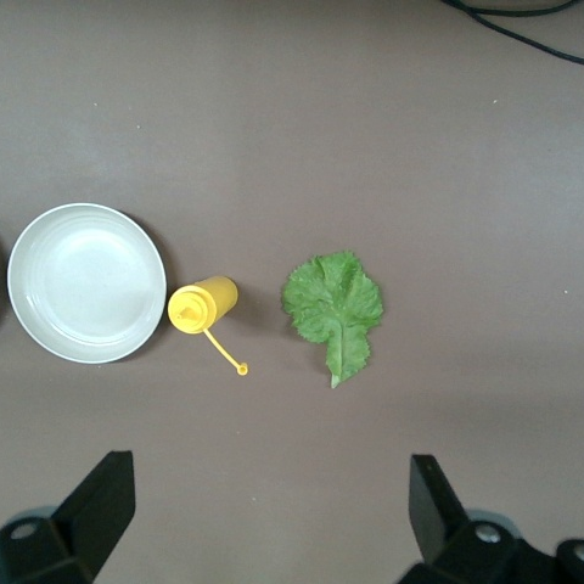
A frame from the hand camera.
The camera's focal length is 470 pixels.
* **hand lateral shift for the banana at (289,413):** No banana visible.
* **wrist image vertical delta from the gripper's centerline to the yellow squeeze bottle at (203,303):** 18mm up.
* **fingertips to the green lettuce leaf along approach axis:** 418mm.
